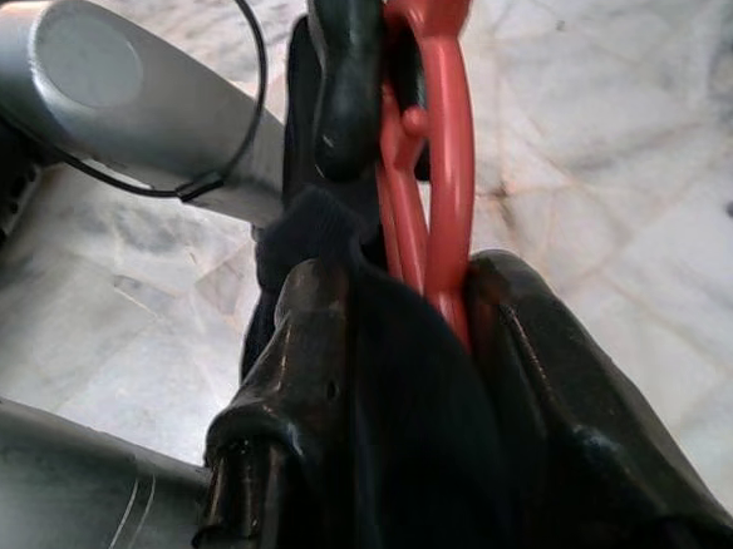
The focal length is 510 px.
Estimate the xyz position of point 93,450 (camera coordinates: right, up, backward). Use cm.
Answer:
(-15.6, -10.1, -29.0)

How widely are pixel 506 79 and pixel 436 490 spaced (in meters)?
1.107

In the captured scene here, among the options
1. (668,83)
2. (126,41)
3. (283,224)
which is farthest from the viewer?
(668,83)

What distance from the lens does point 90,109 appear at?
0.280 metres

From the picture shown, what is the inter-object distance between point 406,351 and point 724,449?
93.6 cm

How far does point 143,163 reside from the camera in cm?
31.9

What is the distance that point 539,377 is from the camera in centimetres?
6.2

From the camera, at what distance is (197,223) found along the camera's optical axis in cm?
96.8

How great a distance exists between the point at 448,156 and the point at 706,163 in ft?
3.595

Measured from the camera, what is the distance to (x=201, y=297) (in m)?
0.919

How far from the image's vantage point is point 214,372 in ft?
2.862

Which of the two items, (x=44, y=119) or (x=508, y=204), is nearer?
(x=44, y=119)

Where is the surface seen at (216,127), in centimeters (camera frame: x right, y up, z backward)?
(-10.2, 10.0, -33.8)

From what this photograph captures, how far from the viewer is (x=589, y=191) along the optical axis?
94.7 cm

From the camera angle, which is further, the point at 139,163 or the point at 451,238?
the point at 139,163

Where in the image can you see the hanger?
(447, 152)

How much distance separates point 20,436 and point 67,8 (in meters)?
0.233

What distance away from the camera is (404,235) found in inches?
3.53
